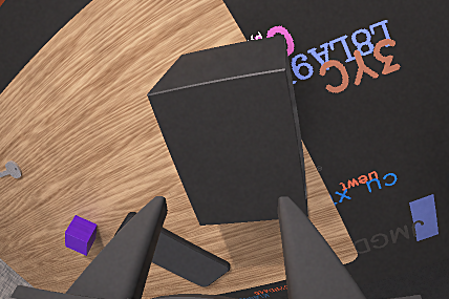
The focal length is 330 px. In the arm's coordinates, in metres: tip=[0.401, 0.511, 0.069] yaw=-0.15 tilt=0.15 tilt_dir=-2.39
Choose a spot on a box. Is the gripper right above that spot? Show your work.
Box: at (233, 130)
Where the gripper would land: (241, 118)
Gap right in the image ≈ -0.005 m
Gap up in the image ≈ -0.008 m
Image right, in the arm's axes = (cos(yaw), sin(yaw)) = (cos(-0.15), sin(-0.15)) = (0.989, -0.149)
Image up, in the arm's axes = (-sin(yaw), cos(yaw)) = (0.149, 0.989)
Move = gap right × image right + gap up × image up = -0.005 × (0.989, -0.149) + (-0.008) × (0.149, 0.989) = (-0.006, -0.007) m
Target = tip + move = (0.401, 0.511) + (-0.006, -0.007) = (0.395, 0.504) m
Distance to move = √((-0.006)² + (-0.007)²) = 0.009 m
Lined up (within 0.02 m)? 0.009 < 0.02, so yes
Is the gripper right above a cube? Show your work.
Cube: at (80, 235)
Where the gripper would land: (241, 118)
Gap right in the image ≈ -0.211 m
Gap up in the image ≈ -0.198 m
Image right, in the arm's axes = (cos(yaw), sin(yaw)) = (cos(-0.15), sin(-0.15)) = (0.989, -0.149)
Image up, in the arm's axes = (-sin(yaw), cos(yaw)) = (0.149, 0.989)
Move = gap right × image right + gap up × image up = -0.211 × (0.989, -0.149) + (-0.198) × (0.149, 0.989) = (-0.238, -0.164) m
Target = tip + move = (0.401, 0.511) + (-0.238, -0.164) = (0.163, 0.347) m
Distance to move = √((-0.238)² + (-0.164)²) = 0.289 m
Lined up (within 0.02 m)? 0.289 ≥ 0.02, so no
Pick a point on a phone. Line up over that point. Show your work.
Phone: at (186, 258)
Where the gripper would land: (241, 118)
Gap right in the image ≈ -0.080 m
Gap up in the image ≈ -0.239 m
Image right, in the arm's axes = (cos(yaw), sin(yaw)) = (cos(-0.15), sin(-0.15)) = (0.989, -0.149)
Image up, in the arm's axes = (-sin(yaw), cos(yaw)) = (0.149, 0.989)
Move = gap right × image right + gap up × image up = -0.080 × (0.989, -0.149) + (-0.239) × (0.149, 0.989) = (-0.115, -0.224) m
Target = tip + move = (0.401, 0.511) + (-0.115, -0.224) = (0.286, 0.287) m
Distance to move = √((-0.115)² + (-0.224)²) = 0.252 m
Lined up before the move (within 0.02 m)? 0.252 ≥ 0.02, so no
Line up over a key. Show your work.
Key: at (12, 170)
Where the gripper would land: (241, 118)
Gap right in the image ≈ -0.308 m
Gap up in the image ≈ -0.120 m
Image right, in the arm's axes = (cos(yaw), sin(yaw)) = (cos(-0.15), sin(-0.15)) = (0.989, -0.149)
Image up, in the arm's axes = (-sin(yaw), cos(yaw)) = (0.149, 0.989)
Move = gap right × image right + gap up × image up = -0.308 × (0.989, -0.149) + (-0.120) × (0.149, 0.989) = (-0.322, -0.073) m
Target = tip + move = (0.401, 0.511) + (-0.322, -0.073) = (0.079, 0.438) m
Distance to move = √((-0.322)² + (-0.073)²) = 0.330 m
Lined up before the move (within 0.02 m)? 0.330 ≥ 0.02, so no
